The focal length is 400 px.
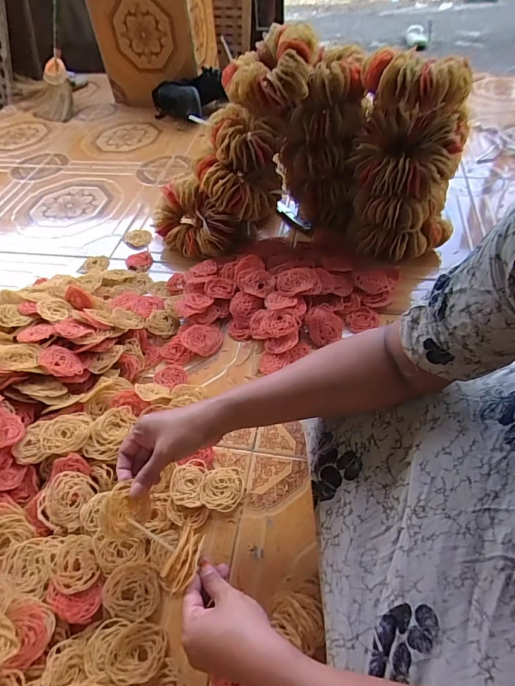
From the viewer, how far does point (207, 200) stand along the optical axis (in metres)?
0.793

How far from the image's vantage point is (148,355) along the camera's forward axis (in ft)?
2.313

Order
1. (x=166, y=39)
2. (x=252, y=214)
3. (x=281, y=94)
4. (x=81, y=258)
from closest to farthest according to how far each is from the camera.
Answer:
(x=281, y=94) < (x=252, y=214) < (x=81, y=258) < (x=166, y=39)

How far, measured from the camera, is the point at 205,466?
568mm

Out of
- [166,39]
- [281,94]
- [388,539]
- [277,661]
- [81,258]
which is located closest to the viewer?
[277,661]

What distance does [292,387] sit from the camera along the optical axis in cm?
45.6

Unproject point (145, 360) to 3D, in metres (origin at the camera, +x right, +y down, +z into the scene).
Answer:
(-0.193, 0.030, 0.694)

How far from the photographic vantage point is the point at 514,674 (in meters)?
0.315

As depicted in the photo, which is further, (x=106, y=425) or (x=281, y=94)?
(x=281, y=94)

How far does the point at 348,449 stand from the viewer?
470 millimetres

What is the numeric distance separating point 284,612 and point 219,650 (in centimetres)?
11.4

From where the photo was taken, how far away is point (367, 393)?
1.486 feet

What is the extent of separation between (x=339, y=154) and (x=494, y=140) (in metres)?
0.597

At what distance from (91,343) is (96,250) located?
14.31 inches

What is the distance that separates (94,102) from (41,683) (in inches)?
69.71

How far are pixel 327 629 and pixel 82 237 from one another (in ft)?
3.027

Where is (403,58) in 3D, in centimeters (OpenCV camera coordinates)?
(22.7, -44.1, 62.7)

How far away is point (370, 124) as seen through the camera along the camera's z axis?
0.698 metres

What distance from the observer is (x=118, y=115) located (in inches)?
57.31

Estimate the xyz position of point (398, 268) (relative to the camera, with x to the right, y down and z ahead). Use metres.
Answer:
(0.280, -0.147, 0.802)

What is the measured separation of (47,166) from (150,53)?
1.719 ft

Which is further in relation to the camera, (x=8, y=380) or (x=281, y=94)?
(x=281, y=94)

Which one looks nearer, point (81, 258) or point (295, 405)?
point (295, 405)
